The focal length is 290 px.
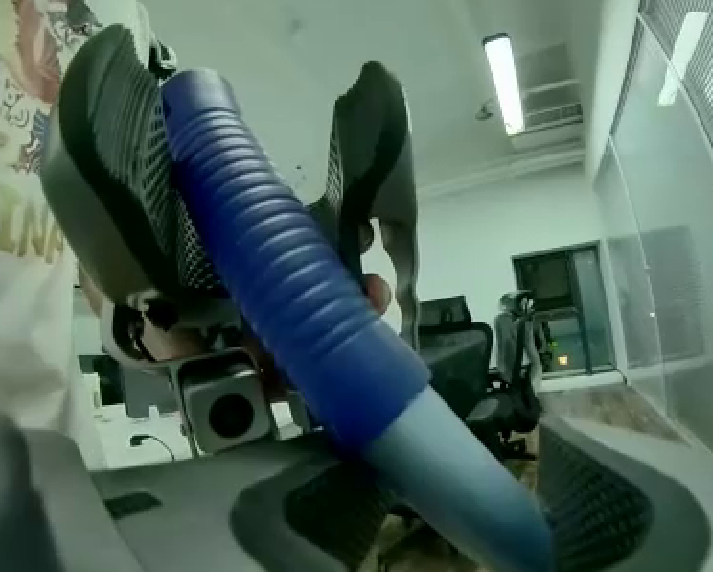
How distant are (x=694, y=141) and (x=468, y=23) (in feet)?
8.33

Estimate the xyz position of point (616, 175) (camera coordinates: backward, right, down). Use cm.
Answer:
(-185.6, 233.0, -107.2)

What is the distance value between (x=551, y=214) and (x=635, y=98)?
244.4 centimetres

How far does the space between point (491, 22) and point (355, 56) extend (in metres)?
1.48

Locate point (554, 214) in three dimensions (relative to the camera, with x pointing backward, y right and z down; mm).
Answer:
(-3323, 2707, -1039)

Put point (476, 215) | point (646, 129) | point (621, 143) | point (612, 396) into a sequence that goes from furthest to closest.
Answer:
point (476, 215), point (612, 396), point (621, 143), point (646, 129)

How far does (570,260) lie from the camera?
3359mm

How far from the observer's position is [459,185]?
13.081 feet

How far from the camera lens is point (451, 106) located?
3287 mm

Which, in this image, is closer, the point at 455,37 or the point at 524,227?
the point at 455,37

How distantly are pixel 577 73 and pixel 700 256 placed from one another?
260.5cm

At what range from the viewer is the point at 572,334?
340.0 centimetres

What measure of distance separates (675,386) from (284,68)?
4682mm

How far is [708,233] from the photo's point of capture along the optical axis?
69.4 cm

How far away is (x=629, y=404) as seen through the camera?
194.6 cm

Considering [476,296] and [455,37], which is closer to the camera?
[455,37]

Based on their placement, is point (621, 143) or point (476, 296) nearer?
point (621, 143)

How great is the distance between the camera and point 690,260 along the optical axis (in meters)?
0.89

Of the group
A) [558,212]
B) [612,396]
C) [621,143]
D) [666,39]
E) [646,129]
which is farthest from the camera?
[558,212]

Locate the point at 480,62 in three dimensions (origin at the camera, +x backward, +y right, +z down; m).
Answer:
(-2.596, 1.212, -2.589)

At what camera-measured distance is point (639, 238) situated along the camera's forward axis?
1.62 meters

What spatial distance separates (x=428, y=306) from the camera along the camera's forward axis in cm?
167.3

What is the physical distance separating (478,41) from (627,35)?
1.83 meters
